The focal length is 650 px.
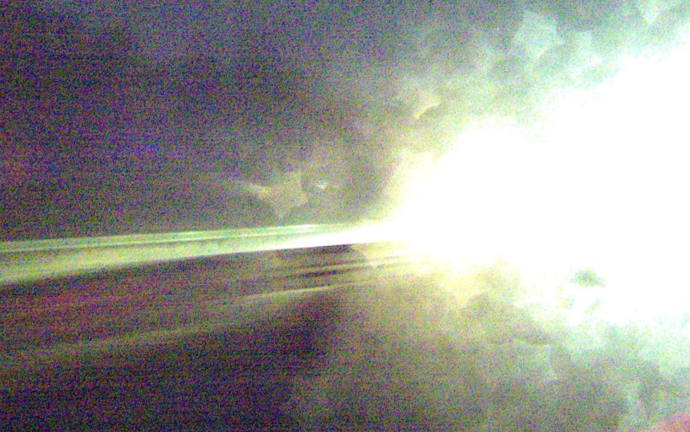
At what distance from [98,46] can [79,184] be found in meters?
8.71

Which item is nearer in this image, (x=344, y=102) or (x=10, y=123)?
(x=10, y=123)

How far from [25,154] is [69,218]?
116 inches

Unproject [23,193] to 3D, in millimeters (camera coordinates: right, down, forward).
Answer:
(-12303, -883, 26416)

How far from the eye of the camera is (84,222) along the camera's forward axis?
2637 cm

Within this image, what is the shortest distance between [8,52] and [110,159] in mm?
6745

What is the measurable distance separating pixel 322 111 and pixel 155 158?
10.5 meters

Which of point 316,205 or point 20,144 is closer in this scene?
point 20,144

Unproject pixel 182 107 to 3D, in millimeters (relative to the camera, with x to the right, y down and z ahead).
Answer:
(-7684, -4986, 31614)

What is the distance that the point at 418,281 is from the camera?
9962mm

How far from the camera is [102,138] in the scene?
28246 mm

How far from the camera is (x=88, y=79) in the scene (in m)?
31.9

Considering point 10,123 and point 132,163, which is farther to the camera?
point 132,163

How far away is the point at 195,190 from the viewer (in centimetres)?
3466

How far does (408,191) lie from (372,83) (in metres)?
11.6

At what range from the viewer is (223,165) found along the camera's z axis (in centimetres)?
3716

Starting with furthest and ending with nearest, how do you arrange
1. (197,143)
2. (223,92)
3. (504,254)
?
(197,143)
(223,92)
(504,254)

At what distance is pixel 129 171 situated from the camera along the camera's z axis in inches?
1138

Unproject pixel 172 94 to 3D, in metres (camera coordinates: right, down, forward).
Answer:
(-8.07, -5.59, 31.50)

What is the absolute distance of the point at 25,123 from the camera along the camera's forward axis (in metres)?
25.3

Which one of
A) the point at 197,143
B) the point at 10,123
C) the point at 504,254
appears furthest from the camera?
the point at 197,143

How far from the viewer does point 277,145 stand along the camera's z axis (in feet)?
124

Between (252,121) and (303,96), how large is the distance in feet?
14.8
